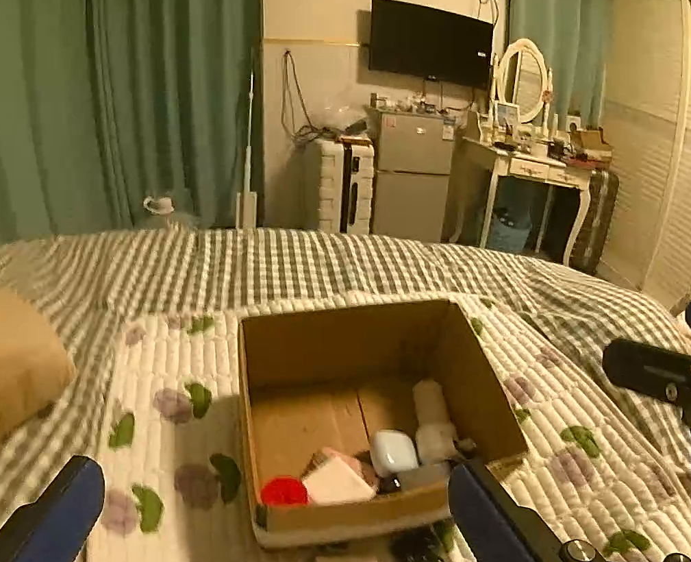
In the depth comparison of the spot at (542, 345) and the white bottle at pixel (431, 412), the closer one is the white bottle at pixel (431, 412).
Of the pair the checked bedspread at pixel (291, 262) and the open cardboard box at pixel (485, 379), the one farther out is the checked bedspread.
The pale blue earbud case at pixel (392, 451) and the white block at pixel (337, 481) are 6.5 centimetres apart.
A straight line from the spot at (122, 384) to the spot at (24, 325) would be 15.4 centimetres long.
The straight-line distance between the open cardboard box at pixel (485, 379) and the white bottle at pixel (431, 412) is 7.4 centimetres.
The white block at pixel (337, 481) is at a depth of 33.1 centimetres.
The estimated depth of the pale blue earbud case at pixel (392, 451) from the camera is 37.0 centimetres.
